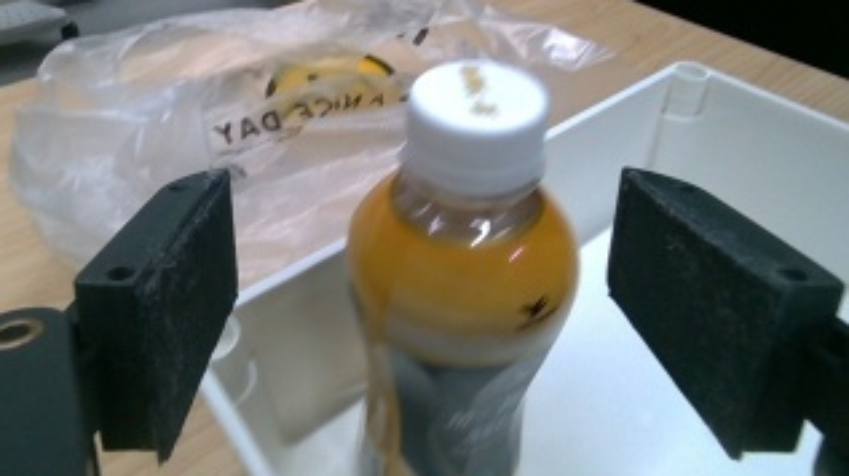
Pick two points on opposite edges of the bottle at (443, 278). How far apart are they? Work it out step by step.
True size ≈ 5.3 cm
Opposite edges: (351, 286), (575, 269)
Apparent size = √((575 − 351)² + (286 − 269)²) = 225 px
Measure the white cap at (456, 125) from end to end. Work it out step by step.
True size ≈ 2.7 cm
Opposite edges: (408, 121), (541, 134)
Apparent size = √((541 − 408)² + (134 − 121)²) = 134 px
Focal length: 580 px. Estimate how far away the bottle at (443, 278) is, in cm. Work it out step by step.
Distance from the camera = focal length × true size ÷ apparent size = 580 × 5.3 ÷ 225 = 13.7 cm
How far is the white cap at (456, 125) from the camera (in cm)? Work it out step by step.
Distance from the camera = focal length × true size ÷ apparent size = 580 × 2.7 ÷ 134 = 11.7 cm
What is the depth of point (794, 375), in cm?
6.8
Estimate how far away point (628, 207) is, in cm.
9.7
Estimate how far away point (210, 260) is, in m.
0.09
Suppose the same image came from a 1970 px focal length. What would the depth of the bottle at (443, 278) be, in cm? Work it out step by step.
Distance from the camera = focal length × true size ÷ apparent size = 1970 × 5.3 ÷ 225 = 46.4 cm
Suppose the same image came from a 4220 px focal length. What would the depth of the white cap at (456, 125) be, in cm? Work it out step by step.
Distance from the camera = focal length × true size ÷ apparent size = 4220 × 2.7 ÷ 134 = 85.0 cm
